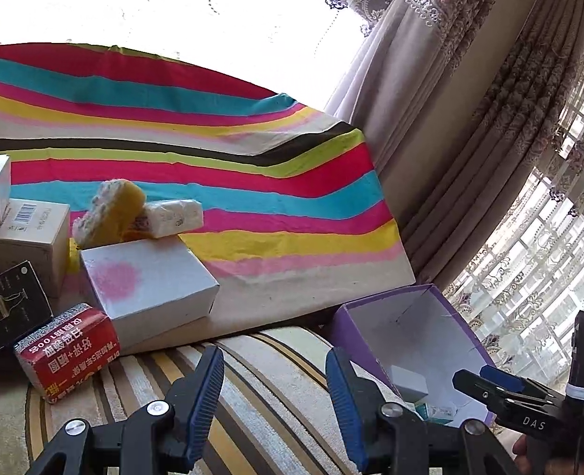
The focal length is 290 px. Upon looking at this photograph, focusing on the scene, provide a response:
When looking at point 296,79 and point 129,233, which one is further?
point 296,79

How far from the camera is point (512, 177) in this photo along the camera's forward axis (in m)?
0.822

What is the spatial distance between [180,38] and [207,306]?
666 mm

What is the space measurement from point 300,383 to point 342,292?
192mm

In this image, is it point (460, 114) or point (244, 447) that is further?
point (460, 114)

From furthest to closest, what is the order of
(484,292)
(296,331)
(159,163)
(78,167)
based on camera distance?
(484,292)
(159,163)
(78,167)
(296,331)

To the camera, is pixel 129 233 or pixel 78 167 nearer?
pixel 129 233

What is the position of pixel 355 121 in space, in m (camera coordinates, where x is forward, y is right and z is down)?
(0.636, 0.151, -0.274)

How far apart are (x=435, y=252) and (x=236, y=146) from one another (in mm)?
845

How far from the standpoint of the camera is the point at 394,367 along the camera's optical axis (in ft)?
1.255

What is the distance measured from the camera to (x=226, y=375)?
16.0 centimetres

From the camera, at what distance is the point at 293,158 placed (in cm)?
60.9

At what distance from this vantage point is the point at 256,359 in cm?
18.4

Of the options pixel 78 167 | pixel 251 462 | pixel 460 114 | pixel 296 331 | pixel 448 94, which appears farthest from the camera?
pixel 460 114

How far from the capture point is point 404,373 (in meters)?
0.381

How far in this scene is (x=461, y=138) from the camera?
37.93 inches

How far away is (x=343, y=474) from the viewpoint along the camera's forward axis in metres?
0.109

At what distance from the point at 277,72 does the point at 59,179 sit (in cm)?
65.8

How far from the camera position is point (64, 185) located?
0.842 ft

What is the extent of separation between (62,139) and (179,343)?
39.2 centimetres

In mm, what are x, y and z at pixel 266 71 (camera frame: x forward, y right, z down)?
(717, -61, -467)

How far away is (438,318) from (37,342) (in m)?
0.588

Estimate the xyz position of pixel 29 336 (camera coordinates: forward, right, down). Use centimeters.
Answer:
(10.3, -14.2, 4.8)
